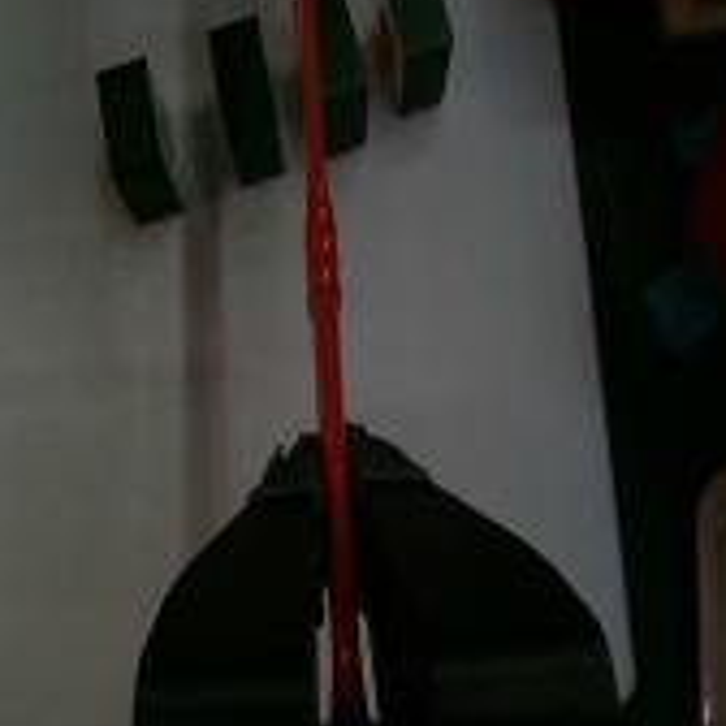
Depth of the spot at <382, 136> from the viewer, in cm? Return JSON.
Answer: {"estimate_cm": 28.6}
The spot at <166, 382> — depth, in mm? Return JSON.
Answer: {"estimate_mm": 279}
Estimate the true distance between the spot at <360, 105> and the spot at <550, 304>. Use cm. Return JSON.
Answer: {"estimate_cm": 9.4}
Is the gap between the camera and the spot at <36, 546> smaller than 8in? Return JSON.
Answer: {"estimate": false}
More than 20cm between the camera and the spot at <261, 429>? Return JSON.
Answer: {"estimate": true}
